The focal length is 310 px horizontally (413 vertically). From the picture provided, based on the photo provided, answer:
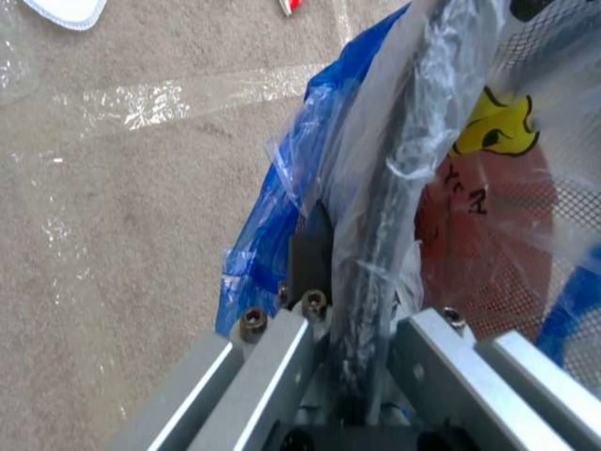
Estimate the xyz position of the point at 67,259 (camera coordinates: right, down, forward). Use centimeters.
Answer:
(-26.4, 3.0, 34.7)

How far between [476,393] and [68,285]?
413 mm

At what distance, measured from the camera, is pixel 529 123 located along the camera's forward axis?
0.522ft

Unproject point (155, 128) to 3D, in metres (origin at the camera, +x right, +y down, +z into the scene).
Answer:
(-0.194, -0.097, 0.413)

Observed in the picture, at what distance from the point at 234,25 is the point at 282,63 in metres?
0.097

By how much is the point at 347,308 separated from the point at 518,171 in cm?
14.2

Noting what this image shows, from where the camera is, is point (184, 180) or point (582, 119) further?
point (184, 180)

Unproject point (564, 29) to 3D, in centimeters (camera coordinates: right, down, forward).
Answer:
(11.2, -6.1, 12.9)

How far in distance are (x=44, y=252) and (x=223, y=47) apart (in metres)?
0.316

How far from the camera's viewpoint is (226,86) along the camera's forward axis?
1.577 ft

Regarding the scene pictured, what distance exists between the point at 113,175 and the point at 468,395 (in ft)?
1.374

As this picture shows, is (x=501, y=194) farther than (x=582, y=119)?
Yes

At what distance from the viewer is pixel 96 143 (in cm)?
36.9

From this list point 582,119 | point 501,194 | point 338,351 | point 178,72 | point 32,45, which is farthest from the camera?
point 178,72

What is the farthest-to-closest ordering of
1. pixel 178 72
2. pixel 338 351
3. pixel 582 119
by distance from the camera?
pixel 178 72 → pixel 582 119 → pixel 338 351

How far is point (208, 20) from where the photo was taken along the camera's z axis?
466mm

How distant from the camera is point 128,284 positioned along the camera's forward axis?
0.385 meters

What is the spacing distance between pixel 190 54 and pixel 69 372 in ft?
1.123

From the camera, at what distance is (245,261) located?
15.2 centimetres

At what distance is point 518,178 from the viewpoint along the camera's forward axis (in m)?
0.170

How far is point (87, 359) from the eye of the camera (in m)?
0.356

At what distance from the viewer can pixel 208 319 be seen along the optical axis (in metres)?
0.448

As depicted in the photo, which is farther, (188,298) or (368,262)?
(188,298)
